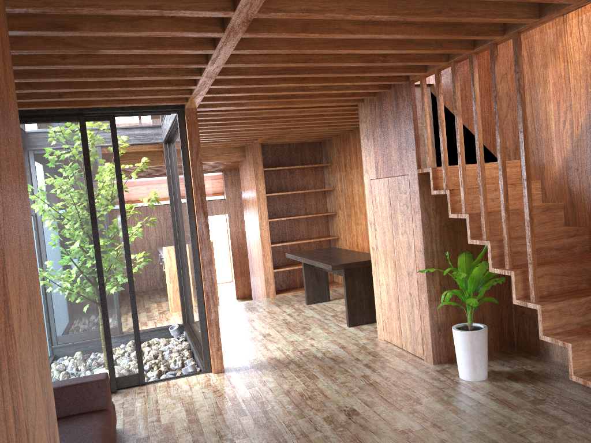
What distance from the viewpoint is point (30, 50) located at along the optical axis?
2.47m

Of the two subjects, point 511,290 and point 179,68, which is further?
point 511,290

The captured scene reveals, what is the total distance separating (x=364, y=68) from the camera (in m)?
3.65

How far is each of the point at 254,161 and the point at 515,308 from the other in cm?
433

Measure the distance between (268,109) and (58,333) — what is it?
2627 millimetres

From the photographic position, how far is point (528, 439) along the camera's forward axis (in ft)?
9.37

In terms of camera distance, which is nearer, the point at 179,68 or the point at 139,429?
the point at 179,68

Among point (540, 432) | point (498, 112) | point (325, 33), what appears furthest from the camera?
point (498, 112)

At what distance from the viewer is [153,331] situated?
20.7 ft

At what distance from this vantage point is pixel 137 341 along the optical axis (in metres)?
4.31

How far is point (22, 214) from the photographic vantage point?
99 cm

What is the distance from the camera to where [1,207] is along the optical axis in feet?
2.74

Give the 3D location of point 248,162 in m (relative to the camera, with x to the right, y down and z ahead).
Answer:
(-0.84, -0.93, 7.75)

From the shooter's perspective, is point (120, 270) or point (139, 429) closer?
point (139, 429)

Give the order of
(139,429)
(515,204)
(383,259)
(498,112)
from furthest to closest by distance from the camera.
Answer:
(383,259)
(515,204)
(139,429)
(498,112)

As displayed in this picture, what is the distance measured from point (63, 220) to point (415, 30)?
3.01 meters

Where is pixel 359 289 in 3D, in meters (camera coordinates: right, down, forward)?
(0.60, 0.71, 5.56)

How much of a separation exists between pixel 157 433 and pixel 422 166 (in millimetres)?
3456

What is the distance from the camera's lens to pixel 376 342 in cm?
492

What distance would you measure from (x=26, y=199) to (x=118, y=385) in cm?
365

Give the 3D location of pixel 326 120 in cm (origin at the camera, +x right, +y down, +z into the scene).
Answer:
(26, -120, 587)

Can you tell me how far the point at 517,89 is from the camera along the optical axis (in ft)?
9.86

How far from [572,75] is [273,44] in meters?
2.17
